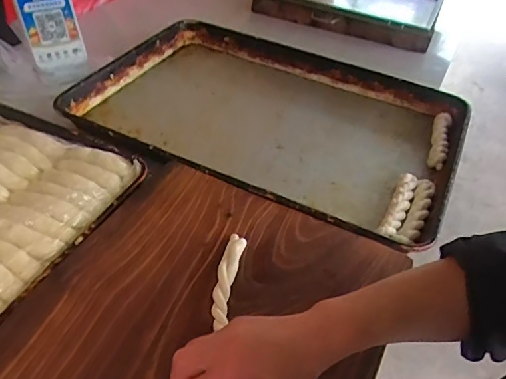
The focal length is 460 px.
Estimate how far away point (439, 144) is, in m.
0.755
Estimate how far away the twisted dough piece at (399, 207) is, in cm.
64.9
